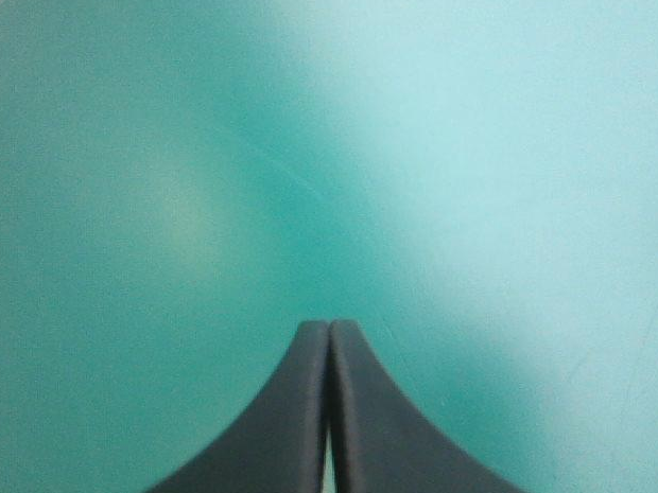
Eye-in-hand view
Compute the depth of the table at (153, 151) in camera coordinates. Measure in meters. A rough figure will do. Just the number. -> 0.41
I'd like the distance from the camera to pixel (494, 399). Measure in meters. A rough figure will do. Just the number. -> 0.32
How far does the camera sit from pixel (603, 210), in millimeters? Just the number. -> 310
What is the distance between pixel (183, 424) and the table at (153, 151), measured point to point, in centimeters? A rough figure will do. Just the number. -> 21
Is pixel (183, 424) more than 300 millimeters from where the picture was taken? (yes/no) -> Yes.
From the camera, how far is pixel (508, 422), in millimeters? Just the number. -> 316
